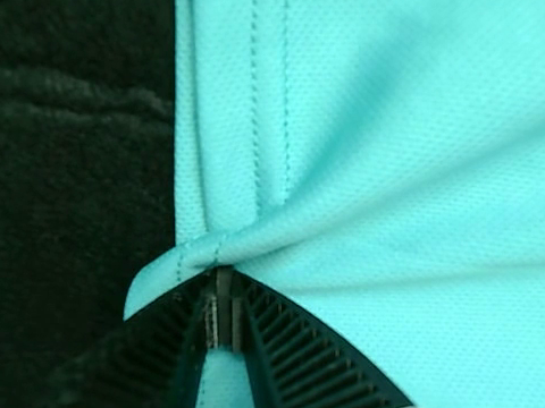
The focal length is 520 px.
Input: Depth of the point at (x=229, y=156) from the viewer? Measure in centimeters. Tell me briefly.
Output: The depth is 13 centimetres.
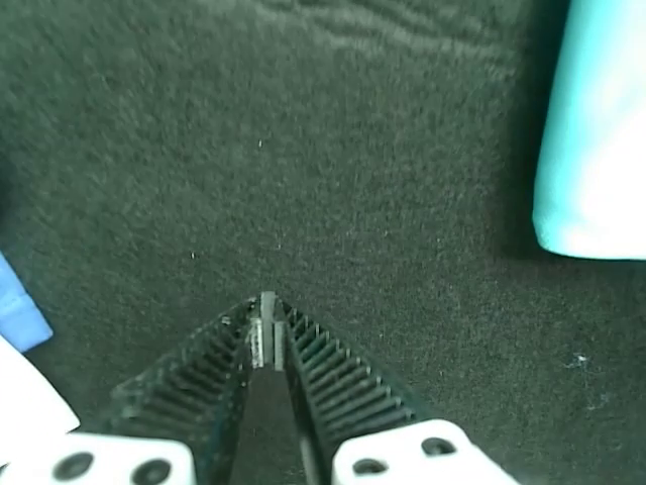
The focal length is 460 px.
Input: Depth of the point at (x=328, y=235) from the viewer? Measure in centimeters. Tell me briefly.
Output: The depth is 18 centimetres.
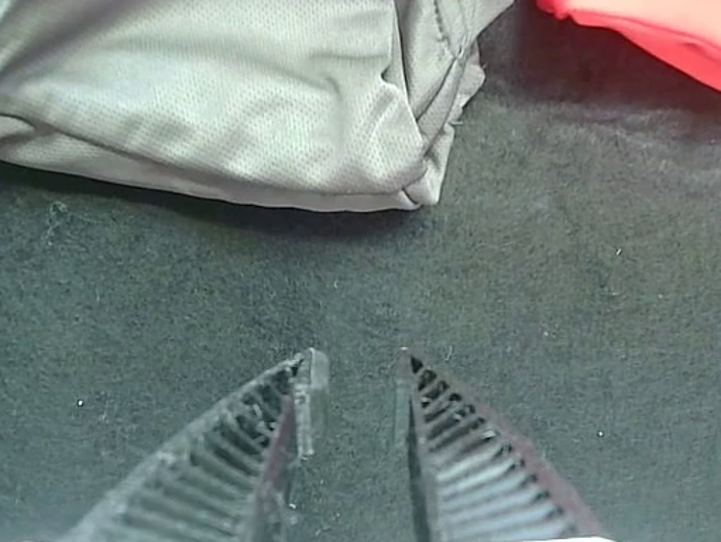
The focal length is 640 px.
Input: Depth of the point at (x=446, y=139) from the viewer? Measure in centimeters. Tell me briefly.
Output: The depth is 21 centimetres.
